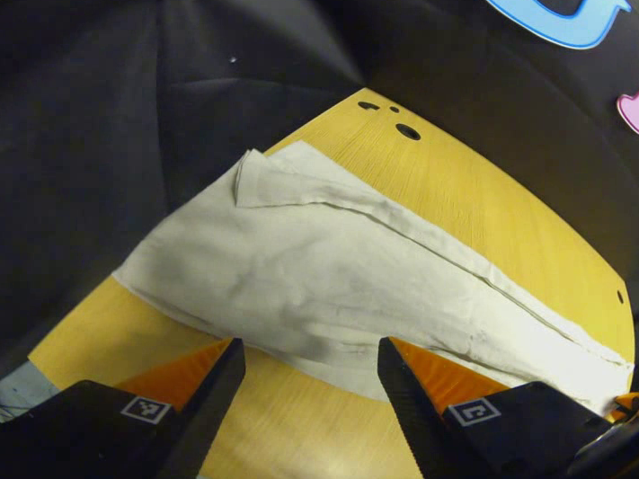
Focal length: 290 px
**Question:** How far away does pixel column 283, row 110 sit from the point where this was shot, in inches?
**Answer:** About 24.1 in from the camera.

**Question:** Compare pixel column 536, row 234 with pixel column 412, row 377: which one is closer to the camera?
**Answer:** I'd say pixel column 412, row 377.

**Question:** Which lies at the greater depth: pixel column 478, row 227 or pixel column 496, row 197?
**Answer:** Pixel column 496, row 197, by depth.

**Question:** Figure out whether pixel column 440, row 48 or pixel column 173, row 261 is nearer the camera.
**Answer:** Pixel column 173, row 261 is the nearer one.

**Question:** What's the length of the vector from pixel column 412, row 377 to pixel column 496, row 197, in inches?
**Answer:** Somewhere around 19.3 in.

